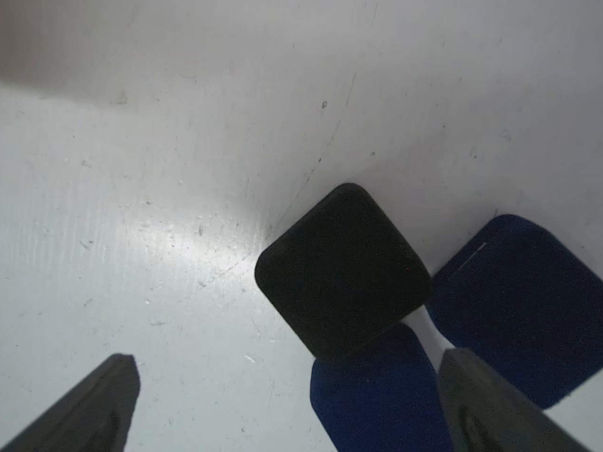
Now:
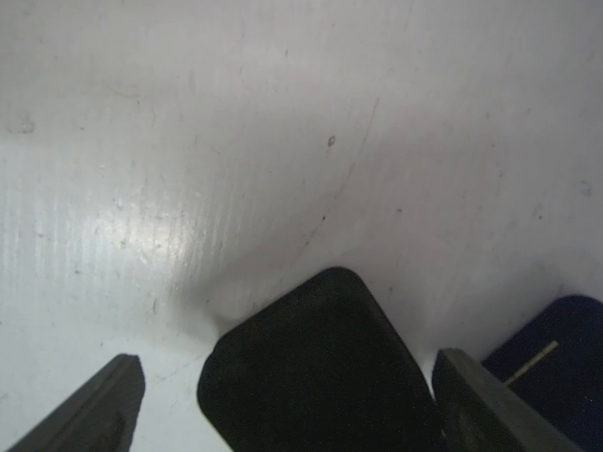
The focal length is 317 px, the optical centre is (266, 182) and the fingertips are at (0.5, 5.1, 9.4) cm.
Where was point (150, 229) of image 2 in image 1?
[200, 169]
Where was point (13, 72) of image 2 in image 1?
[116, 63]
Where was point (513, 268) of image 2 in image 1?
[459, 196]
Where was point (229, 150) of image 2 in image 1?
[255, 112]
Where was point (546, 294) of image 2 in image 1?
[485, 216]
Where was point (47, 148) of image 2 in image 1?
[134, 114]
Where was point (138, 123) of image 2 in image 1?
[195, 95]
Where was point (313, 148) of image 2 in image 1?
[311, 109]
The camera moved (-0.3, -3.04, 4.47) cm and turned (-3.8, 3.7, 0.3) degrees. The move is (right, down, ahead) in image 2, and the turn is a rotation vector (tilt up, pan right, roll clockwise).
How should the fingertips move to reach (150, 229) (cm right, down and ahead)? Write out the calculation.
Match in image 1: (200, 169)
Lens distortion: small
With the camera's turn undone = (200, 169) rotated by (3.8, -3.7, -0.3) degrees = (178, 148)
Parallax in y = 148 − 229 = -81 px
Pixels from centre = 148 − 182 = -34 px
Depth = (focal length × move down − pixels from centre × move ahead) ÷ parallax = (317 × (-3.04) − (-34) × 4.47) ÷ (-81) = (-963.68 − (-151.98)) ÷ (-81) = -811.7 ÷ (-81) = 10.0 cm
Right of the camera = (x − centre x) × depth ÷ focal length = (150 − 266) × 10.0 ÷ 317 = -3.7 cm
Down from the camera = (y − centre y) × depth ÷ focal length = (229 − 182) × 10.0 ÷ 317 = 1.5 cm
From the fingertips = (right, down, depth) − fingertips = (-3.7, 1.5, 10.0) − (0.5, 5.1, 9.4) = (-4.2, -3.6, 0.6) cm
Between the fingers? no
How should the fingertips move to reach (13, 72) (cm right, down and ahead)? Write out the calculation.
Match in image 1: (116, 63)
Lens distortion: small
With the camera's turn undone = (116, 63) rotated by (3.8, -3.7, -0.3) degrees = (85, 35)
Parallax in x = 85 − 13 = 72 px
Pixels from centre = 85 − 266 = -181 px
Depth = (focal length × move right − pixels from centre × move ahead) ÷ parallax = (317 × (-0.3) − (-181) × 4.47) ÷ 72 = (-95.1 − (-809.07)) ÷ 72 = 713.97 ÷ 72 = 9.9 cm
Right of the camera ≈ -8.0 cm
Down from the camera ≈ -3.2 cm
From the fingertips = (right, down, depth) − fingertips = (-8.0, -3.2, 9.9) − (0.5, 5.1, 9.4) = (-8.5, -8.3, 0.5) cm
Between the fingers? no
